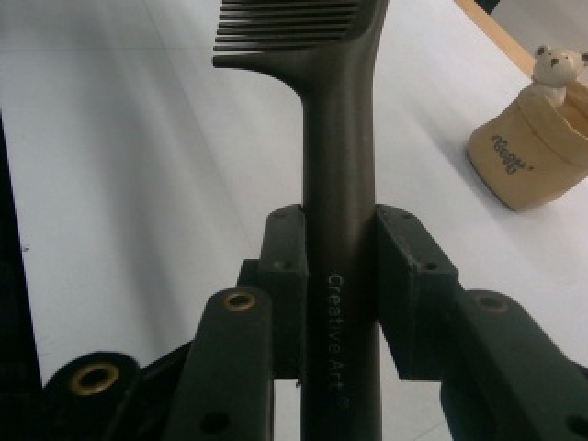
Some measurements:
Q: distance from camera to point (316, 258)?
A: That's 9 cm.
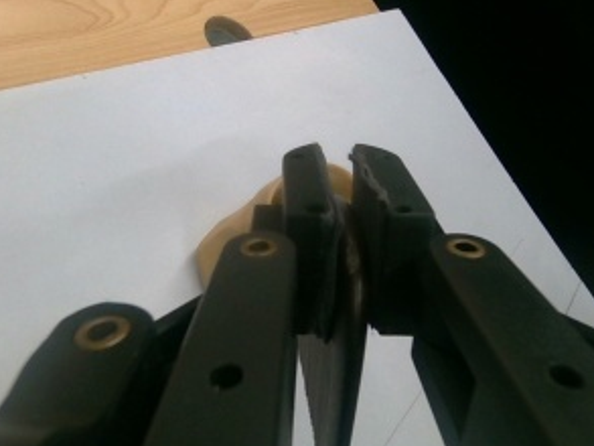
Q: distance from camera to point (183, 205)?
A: That's 27 cm.
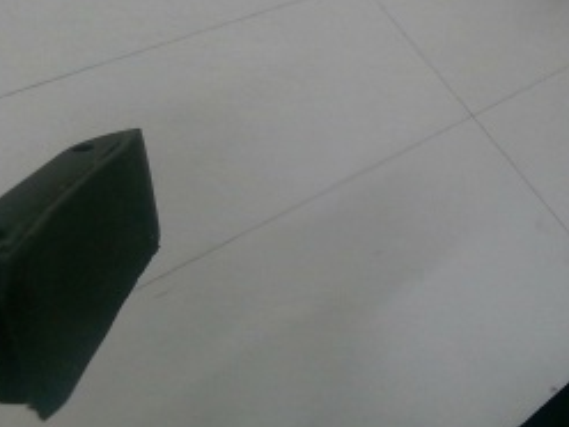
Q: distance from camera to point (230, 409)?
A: That's 16 cm.
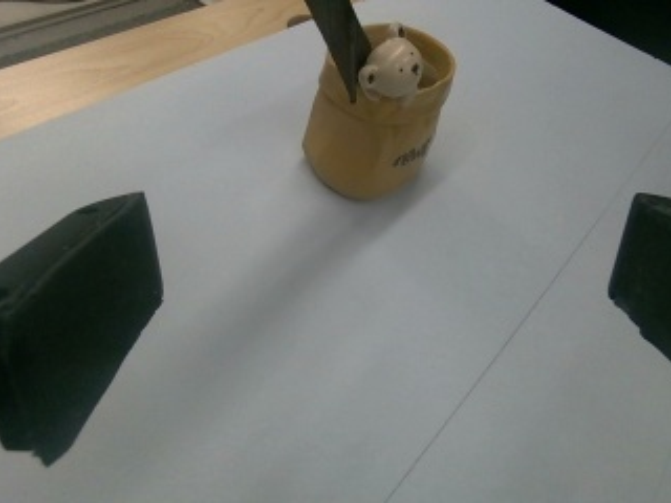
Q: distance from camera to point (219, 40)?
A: That's 41 cm.
